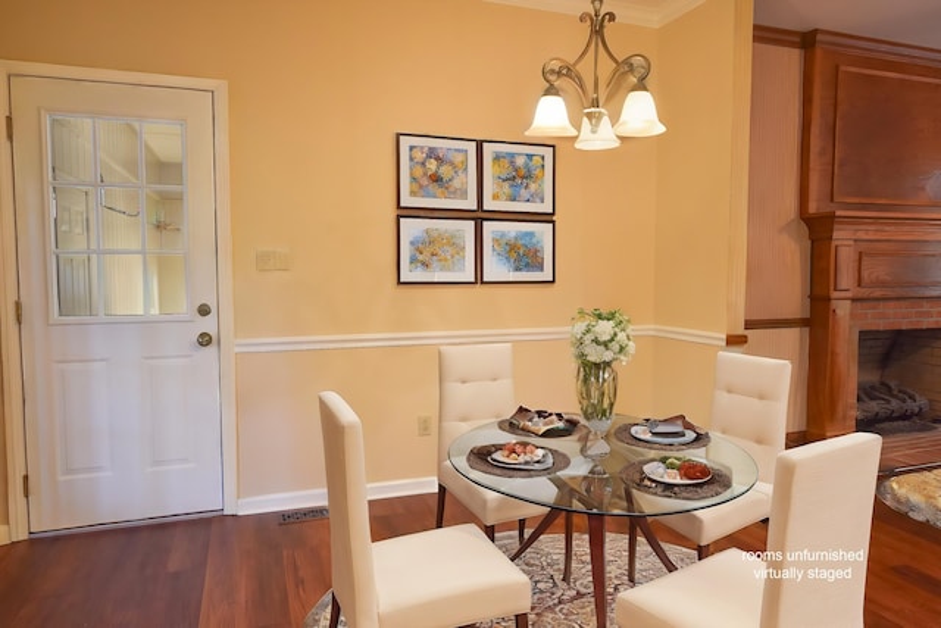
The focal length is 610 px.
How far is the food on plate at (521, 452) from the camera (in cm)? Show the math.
Edges: (499, 450), (544, 454)
True span ≈ 14.4 cm
Apparent span = √((544 − 499)² + (454 − 450)²) = 45 px
Distance = focal length × true span / apparent span = 610 × 14.4 / 45 = 195.2 cm
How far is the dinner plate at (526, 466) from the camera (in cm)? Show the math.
Edges: (488, 461), (553, 460)
True span ≈ 20.3 cm
Apparent span = √((553 − 488)² + (461 − 460)²) = 65 px
Distance = focal length × true span / apparent span = 610 × 20.3 / 65 = 190.5 cm
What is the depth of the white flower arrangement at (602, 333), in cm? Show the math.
Edges: (570, 336), (632, 336)
True span ≈ 20.6 cm
Apparent span = 632 − 570 = 62 px
Distance = focal length × true span / apparent span = 610 × 20.6 / 62 = 202.7 cm
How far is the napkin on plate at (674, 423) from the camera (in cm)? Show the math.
Edges: (645, 420), (704, 432)
True span ≈ 22.2 cm
Apparent span = √((704 − 645)² + (432 − 420)²) = 60 px
Distance = focal length × true span / apparent span = 610 × 22.2 / 60 = 225.7 cm
